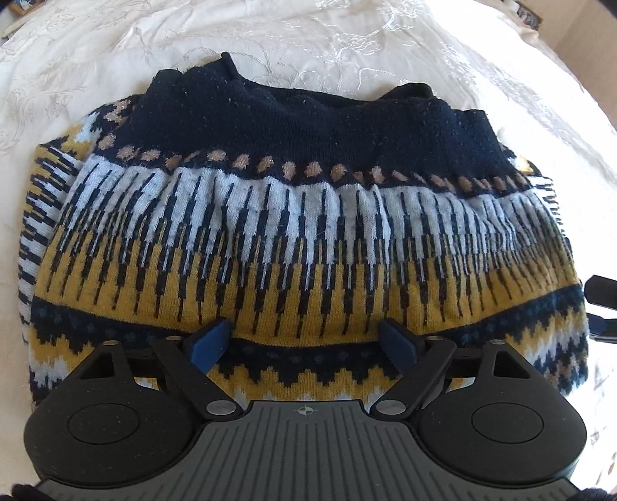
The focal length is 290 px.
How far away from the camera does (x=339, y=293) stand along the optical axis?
139 mm

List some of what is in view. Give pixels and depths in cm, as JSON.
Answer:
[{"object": "folded patterned knit sweater", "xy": [301, 239], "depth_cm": 14.5}]

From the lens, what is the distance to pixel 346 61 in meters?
0.21

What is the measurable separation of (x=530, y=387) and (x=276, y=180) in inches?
5.77

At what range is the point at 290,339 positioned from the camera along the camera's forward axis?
12.9cm

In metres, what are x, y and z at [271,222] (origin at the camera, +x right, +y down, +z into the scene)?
(-0.017, -0.018, 0.145)

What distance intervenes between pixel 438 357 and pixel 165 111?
0.20m

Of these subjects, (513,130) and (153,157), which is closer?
(153,157)

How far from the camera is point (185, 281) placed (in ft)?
0.43

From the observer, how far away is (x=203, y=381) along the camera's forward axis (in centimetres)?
7.0

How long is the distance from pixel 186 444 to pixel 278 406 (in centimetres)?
2.4

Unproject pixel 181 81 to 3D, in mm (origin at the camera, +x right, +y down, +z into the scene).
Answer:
(-88, -124, 160)

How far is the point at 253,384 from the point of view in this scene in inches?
4.74

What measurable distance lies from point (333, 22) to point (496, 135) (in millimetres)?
211

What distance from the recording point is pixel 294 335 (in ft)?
0.43

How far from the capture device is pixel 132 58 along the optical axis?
0.16 metres

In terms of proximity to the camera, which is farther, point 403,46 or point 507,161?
point 403,46

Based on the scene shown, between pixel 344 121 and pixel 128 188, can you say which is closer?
pixel 128 188
